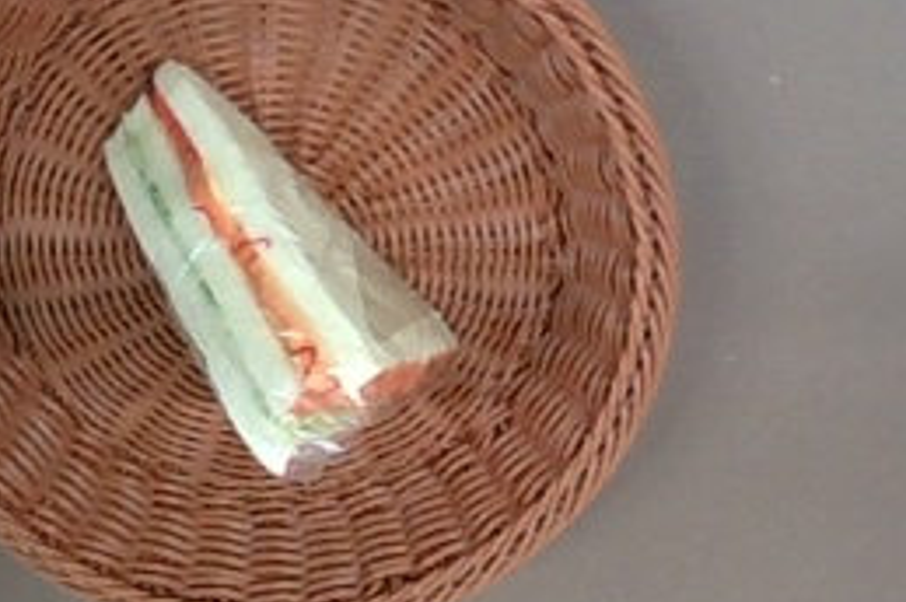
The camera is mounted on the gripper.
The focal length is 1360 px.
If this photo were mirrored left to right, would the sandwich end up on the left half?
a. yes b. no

b

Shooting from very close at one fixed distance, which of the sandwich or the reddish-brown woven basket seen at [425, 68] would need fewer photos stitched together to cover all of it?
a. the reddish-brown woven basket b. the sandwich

b

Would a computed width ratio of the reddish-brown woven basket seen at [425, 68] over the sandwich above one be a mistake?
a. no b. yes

a

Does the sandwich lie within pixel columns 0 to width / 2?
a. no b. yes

b

